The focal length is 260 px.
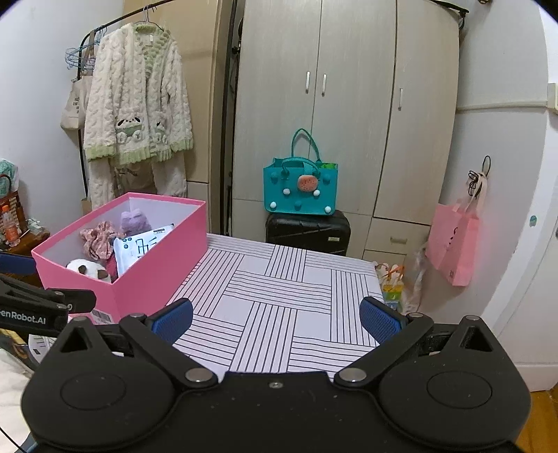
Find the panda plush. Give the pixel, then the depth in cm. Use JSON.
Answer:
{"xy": [89, 269], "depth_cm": 31.6}

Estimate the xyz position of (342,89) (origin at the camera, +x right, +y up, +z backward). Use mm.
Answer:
(289, 651, -950)

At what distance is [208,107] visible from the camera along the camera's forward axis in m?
1.143

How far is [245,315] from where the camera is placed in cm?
37.5

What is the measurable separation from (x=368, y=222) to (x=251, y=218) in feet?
1.879

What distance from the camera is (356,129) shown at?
1023mm

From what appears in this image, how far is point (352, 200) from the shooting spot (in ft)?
3.855

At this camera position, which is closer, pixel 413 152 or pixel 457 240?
pixel 457 240

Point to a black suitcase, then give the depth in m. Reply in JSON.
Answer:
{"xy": [309, 232], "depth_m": 1.028}

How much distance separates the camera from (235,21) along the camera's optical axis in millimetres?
1034

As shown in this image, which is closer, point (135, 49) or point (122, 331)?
point (122, 331)

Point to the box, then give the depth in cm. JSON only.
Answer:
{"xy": [157, 265], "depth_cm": 33.1}

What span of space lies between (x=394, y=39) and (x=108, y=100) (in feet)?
3.951

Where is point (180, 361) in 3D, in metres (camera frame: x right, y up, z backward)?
(-0.026, -0.033, -0.063)

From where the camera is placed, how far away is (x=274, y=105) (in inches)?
40.15

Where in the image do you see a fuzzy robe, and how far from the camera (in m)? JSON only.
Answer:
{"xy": [138, 105], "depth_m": 0.831}

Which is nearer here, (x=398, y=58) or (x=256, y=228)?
(x=398, y=58)

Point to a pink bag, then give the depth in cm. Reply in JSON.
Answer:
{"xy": [453, 244], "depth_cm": 81.3}

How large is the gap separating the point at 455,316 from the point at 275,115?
1119 millimetres

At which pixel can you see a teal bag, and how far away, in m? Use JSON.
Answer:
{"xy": [301, 190], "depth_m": 1.002}

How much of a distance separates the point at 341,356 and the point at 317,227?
73.7cm

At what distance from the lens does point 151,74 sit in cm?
85.2

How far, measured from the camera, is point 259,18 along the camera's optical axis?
82.9 centimetres
